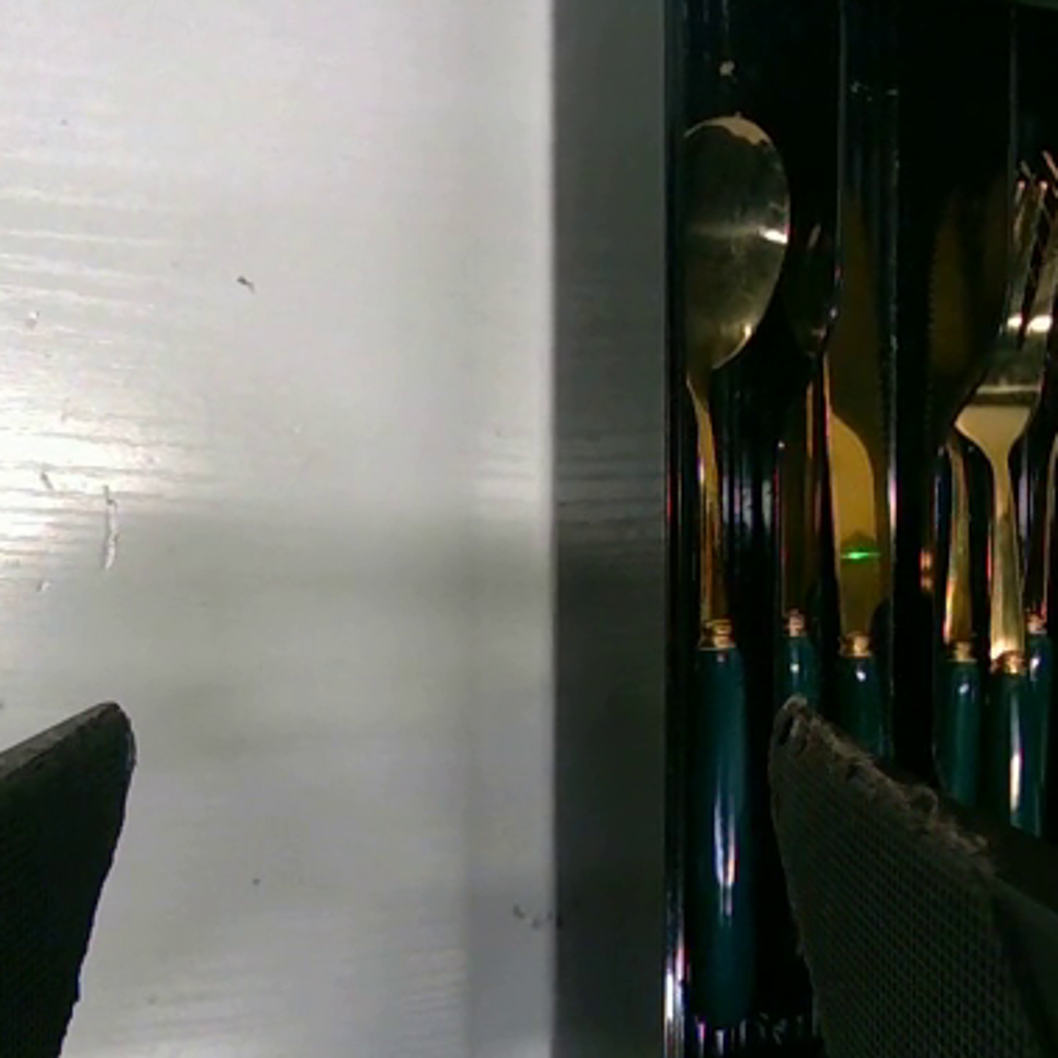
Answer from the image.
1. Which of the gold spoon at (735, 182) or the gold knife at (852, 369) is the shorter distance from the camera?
The gold spoon.
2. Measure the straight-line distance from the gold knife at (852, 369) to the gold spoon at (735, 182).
About 61 millimeters.
